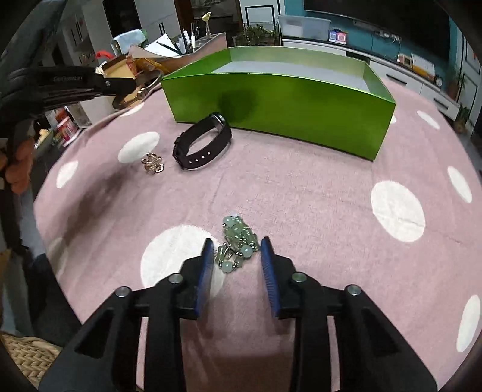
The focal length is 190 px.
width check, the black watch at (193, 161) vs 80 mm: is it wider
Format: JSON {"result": false}
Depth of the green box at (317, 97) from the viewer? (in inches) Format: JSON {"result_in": 5.6}
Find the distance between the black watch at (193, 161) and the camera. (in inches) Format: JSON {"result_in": 6.9}
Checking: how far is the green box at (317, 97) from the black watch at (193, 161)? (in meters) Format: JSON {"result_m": 0.134}
